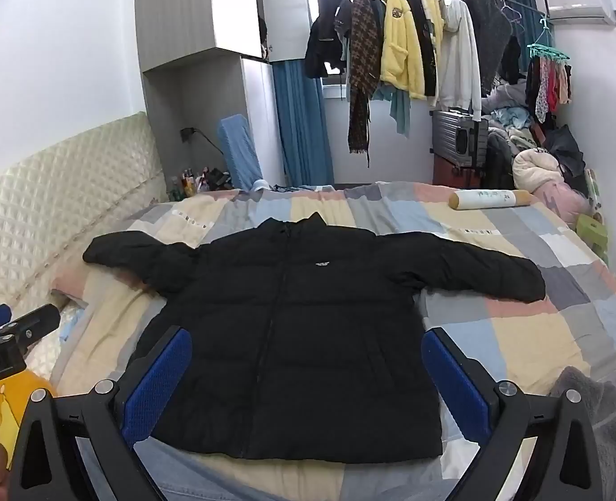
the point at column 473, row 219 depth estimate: 857 mm
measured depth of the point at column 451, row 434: 316 mm
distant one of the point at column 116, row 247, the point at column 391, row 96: The point at column 391, row 96
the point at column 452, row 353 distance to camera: 86 mm
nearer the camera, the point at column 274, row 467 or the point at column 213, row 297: The point at column 274, row 467
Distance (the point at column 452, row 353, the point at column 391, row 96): 2055 mm
